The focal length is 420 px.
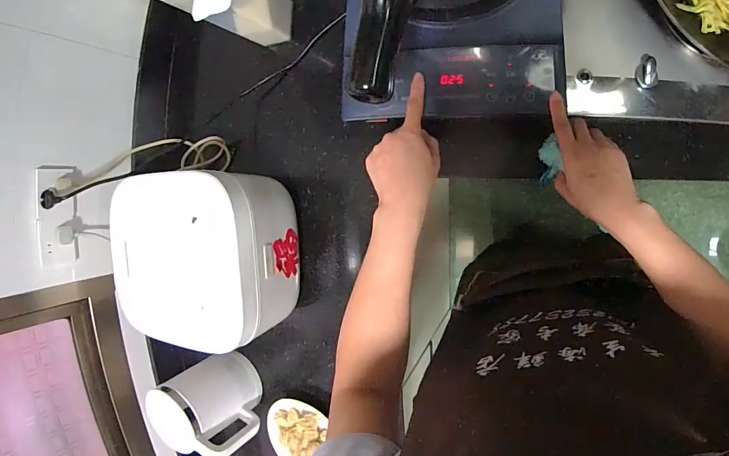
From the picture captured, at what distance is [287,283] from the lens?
700 millimetres

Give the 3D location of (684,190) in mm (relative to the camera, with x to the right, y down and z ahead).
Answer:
(1115, -119, 1153)

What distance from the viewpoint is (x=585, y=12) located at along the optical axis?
0.539 meters

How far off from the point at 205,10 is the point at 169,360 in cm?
70.8

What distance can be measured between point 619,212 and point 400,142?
25.6 cm

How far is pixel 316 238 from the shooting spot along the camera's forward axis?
0.764 m

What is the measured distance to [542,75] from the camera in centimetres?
46.8

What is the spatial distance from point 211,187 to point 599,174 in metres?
0.500

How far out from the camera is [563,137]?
0.435 metres

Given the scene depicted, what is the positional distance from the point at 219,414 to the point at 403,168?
606 millimetres

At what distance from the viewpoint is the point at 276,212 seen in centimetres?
67.7

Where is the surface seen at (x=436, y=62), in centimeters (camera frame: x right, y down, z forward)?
(8.8, -21.6, 51.3)

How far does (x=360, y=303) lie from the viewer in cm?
45.0

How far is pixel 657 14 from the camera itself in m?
0.489

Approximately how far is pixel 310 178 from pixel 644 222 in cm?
56.2

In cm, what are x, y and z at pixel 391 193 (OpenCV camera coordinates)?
(3.0, -3.9, 46.9)

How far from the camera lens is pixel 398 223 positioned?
45.6 cm
